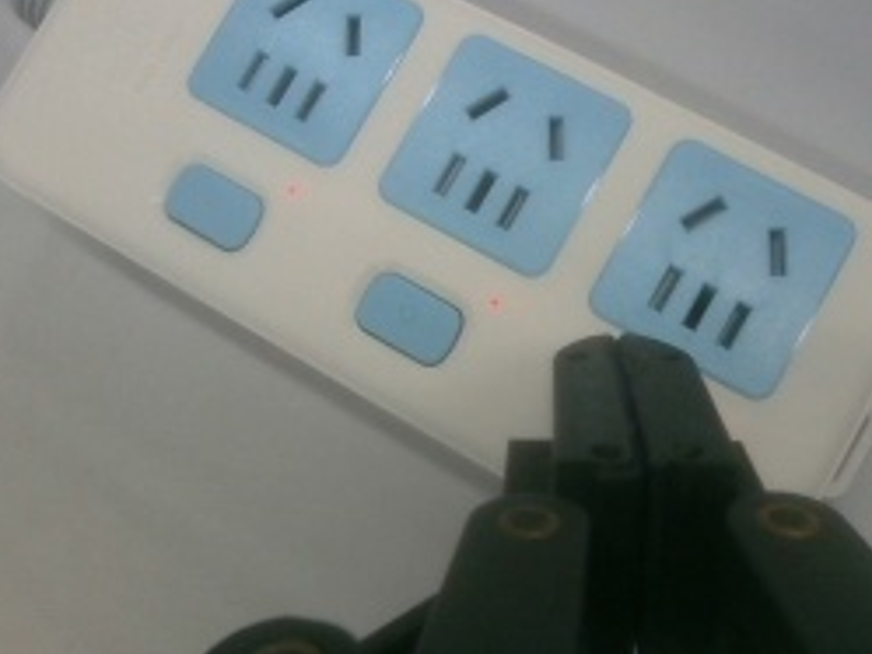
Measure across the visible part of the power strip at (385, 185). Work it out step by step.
Physical span ~ 16.6 cm
Endpoints: (52, 16), (866, 430)
Span in the image = sqrt((866 - 52)**2 + (430 - 16)**2) = 913 px
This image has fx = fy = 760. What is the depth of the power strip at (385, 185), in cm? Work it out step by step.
Depth = focal length * physical span / span in the image = 760 * 16.6 / 913 = 13.8 cm
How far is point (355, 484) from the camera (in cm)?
15.7
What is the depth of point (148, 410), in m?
0.163
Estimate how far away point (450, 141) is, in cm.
13.2
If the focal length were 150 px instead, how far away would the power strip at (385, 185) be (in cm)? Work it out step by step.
Depth = focal length * physical span / span in the image = 150 * 16.6 / 913 = 2.7 cm
